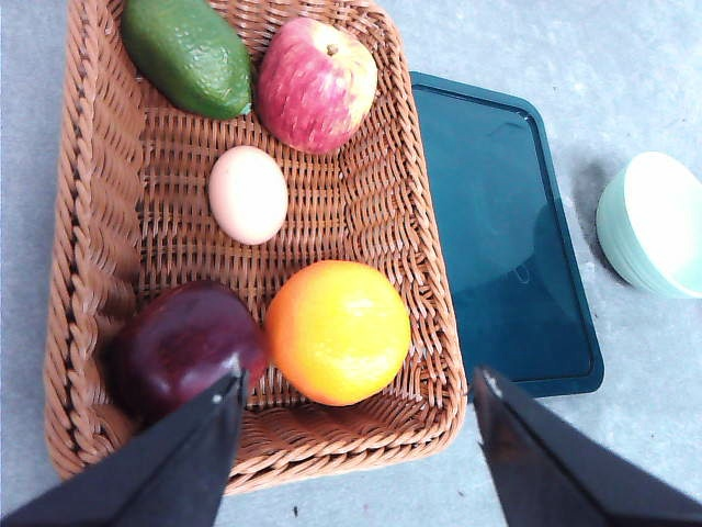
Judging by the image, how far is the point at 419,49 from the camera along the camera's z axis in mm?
447

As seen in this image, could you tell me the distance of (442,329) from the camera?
28.2cm

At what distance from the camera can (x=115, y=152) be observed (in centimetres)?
25.5

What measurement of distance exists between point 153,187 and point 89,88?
6.5 cm

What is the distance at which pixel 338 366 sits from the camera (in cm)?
24.2

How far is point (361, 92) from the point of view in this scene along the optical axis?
29.7 cm

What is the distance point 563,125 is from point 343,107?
12.08 inches

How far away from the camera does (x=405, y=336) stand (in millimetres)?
262

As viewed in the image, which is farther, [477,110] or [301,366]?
[477,110]

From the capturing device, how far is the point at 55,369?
193mm

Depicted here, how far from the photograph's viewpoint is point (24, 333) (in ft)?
0.808

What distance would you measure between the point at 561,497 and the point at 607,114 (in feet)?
1.847

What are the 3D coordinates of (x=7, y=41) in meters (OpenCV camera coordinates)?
(-0.207, -0.128, 0.287)

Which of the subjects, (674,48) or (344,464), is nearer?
(344,464)

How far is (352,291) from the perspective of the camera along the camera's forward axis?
0.253m

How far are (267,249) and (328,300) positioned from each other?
3.14 inches

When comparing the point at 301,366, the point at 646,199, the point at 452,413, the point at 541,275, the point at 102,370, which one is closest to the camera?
the point at 102,370

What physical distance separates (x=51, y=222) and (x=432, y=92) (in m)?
0.305

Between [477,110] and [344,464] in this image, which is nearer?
[344,464]

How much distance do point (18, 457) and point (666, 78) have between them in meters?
0.759

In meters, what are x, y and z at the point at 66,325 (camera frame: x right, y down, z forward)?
(-0.118, 0.025, 0.198)

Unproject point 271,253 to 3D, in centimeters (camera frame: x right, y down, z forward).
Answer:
(-5.8, -0.6, 30.8)

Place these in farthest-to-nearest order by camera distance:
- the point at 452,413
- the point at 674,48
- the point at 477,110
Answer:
the point at 674,48 > the point at 477,110 > the point at 452,413
